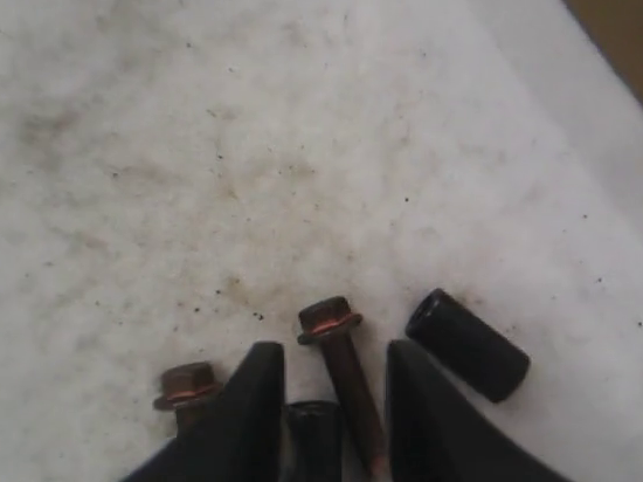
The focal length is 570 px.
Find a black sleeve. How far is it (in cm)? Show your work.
Position in the image: (312, 443)
Edges: (288, 465), (341, 465)
Size in pixels = 341 - 288 = 53 px
Actual size ≈ 1.5 cm
Distance from the camera = focal length * actual size / size in pixels = 570 * 1.5 / 53 = 16.1 cm
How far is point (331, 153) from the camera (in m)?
0.188
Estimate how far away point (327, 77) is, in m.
0.192
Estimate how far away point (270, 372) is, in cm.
10.0
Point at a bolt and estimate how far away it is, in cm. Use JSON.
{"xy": [341, 362], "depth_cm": 16.8}
